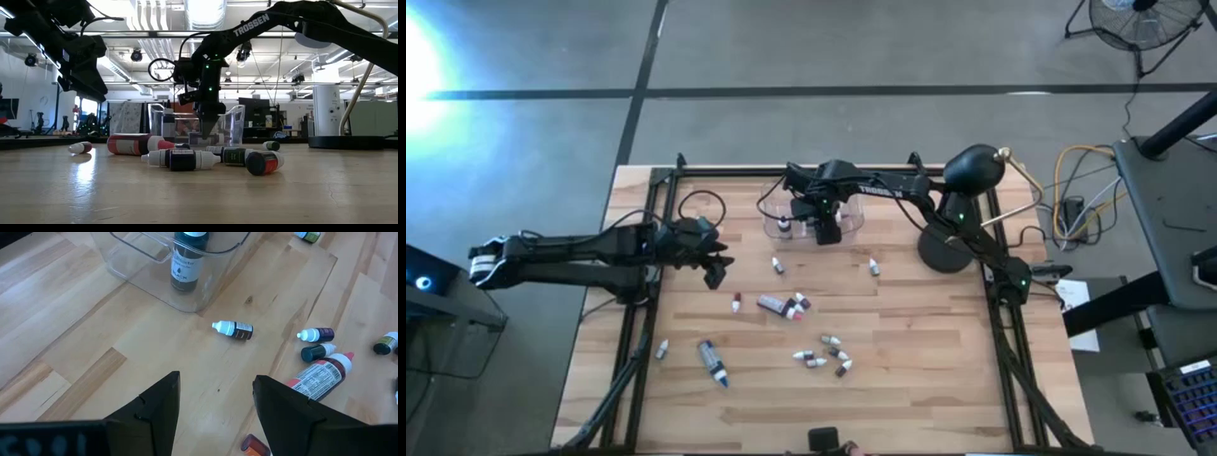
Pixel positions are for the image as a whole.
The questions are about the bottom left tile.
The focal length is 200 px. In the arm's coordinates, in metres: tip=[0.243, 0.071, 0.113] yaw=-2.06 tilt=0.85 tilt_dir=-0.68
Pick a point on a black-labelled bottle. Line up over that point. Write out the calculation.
Black-labelled bottle: at (185, 266)
Going straight down, the gripper lands at: (187, 414)
Offset right in the picture ≈ -0.017 m
Offset up in the picture ≈ 0.132 m
Picture right, in the arm's axes = (cos(yaw), sin(yaw)) = (cos(-2.06), sin(-2.06)) = (-0.470, -0.883)
Picture up, in the arm's axes = (-sin(yaw), cos(yaw)) = (0.883, -0.470)
Move = offset right * picture right + offset up * picture up = -0.017 * (-0.470, -0.883) + 0.132 * (0.883, -0.470) = (0.125, -0.047) m
New position = tip + move = (0.243, 0.071) + (0.125, -0.047) = (0.368, 0.024) m
Distance to move = sqrt(0.125^2 + (-0.047)^2) = 0.134 m
Lined up before moving (within 0.02 m)? 0.134 >= 0.02, so no
